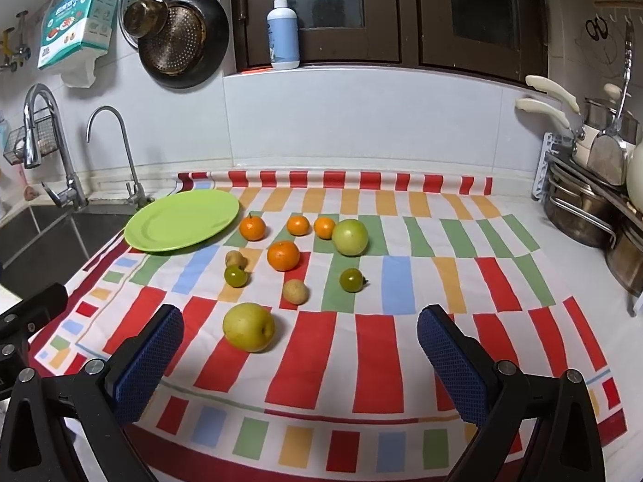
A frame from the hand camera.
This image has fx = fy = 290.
the yellow pear at (248, 327) aperture needed = 5 cm
foreground pick, the green apple at (350, 237) vs the empty green plate at (181, 220) = The green apple
depth reading for the yellow pear at (248, 327) = 24 cm
